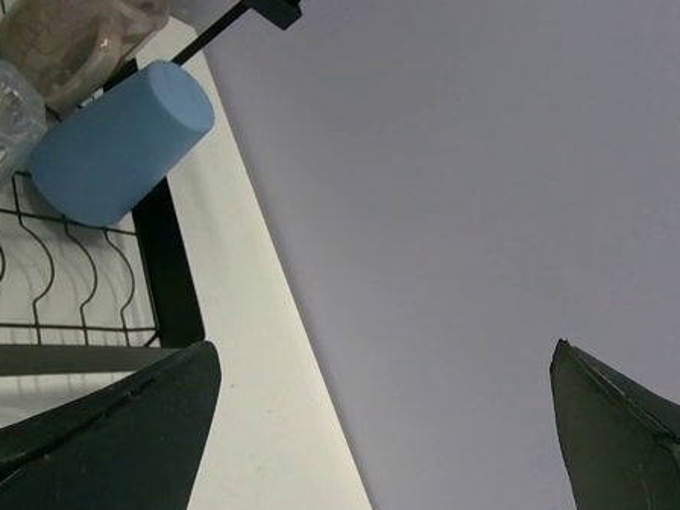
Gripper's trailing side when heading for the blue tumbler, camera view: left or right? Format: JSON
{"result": "right"}
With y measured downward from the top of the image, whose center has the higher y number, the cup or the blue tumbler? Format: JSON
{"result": "the blue tumbler"}
